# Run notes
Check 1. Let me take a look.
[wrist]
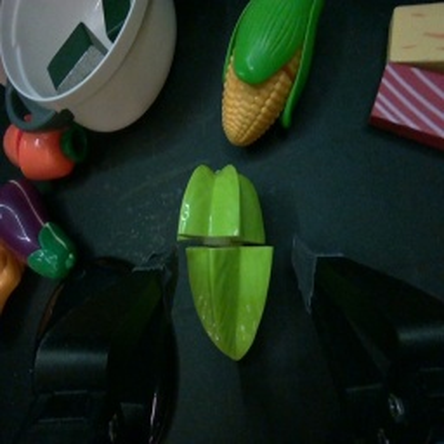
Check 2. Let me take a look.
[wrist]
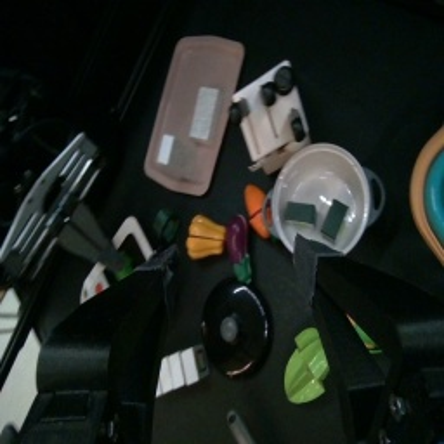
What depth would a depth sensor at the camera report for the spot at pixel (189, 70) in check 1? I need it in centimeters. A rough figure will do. 21
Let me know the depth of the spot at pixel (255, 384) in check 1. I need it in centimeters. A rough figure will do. 17
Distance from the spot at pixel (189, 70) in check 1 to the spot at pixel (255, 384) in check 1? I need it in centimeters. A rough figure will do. 18
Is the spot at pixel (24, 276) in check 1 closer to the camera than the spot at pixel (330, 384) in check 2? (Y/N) Y.
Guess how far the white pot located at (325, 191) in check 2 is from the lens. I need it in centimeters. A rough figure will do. 38
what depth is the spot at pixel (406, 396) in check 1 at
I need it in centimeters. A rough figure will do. 7
